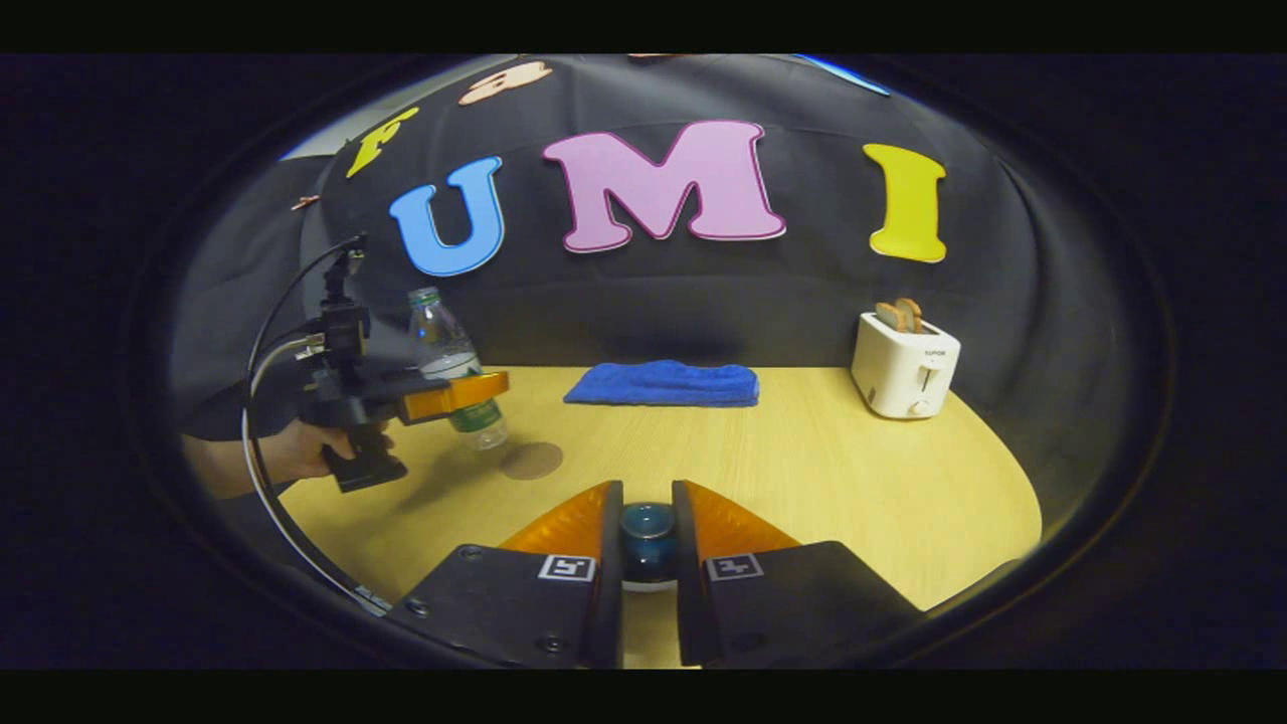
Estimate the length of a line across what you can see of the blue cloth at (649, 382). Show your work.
True span ~ 37.9 cm
Edge pixels: (580, 381), (758, 385)
Span in pixels = sqrt((758 - 580)**2 + (385 - 381)**2) = 178 px
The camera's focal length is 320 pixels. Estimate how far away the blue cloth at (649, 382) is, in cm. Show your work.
Depth = focal length * true span / span in pixels = 320 * 37.9 / 178 = 68.1 cm
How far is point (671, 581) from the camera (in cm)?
9.2
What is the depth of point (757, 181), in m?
0.435
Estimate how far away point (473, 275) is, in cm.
63.7
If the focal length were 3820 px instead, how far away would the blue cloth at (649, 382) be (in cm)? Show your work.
Depth = focal length * true span / span in pixels = 3820 * 37.9 / 178 = 813.4 cm
